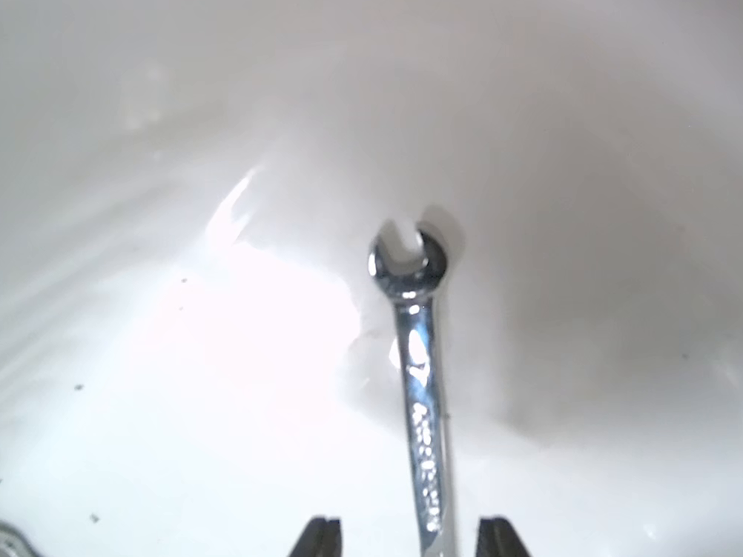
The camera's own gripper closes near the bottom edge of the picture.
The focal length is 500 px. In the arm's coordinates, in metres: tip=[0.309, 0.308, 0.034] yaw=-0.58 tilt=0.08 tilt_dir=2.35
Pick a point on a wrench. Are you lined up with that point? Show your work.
Wrench: pixel (406, 290)
Going straight down, the gripper lands at: (402, 449)
Offset right in the image ≈ 0.000 m
Offset up in the image ≈ 0.040 m
Image right, in the arm's axes = (cos(yaw), sin(yaw)) = (cos(-0.58), sin(-0.58)) = (0.836, -0.548)
Image up, in the arm's axes = (-sin(yaw), cos(yaw)) = (0.548, 0.836)
Move = offset right × image right + offset up × image up = 0.000 × (0.836, -0.548) + 0.040 × (0.548, 0.836) = (0.022, 0.033) m
Target = tip + move = (0.309, 0.308) + (0.022, 0.033) = (0.331, 0.341) m
Distance to move = √(0.022² + 0.033²) = 0.040 m
Lined up (within 0.02 m)? 0.040 ≥ 0.02, so no
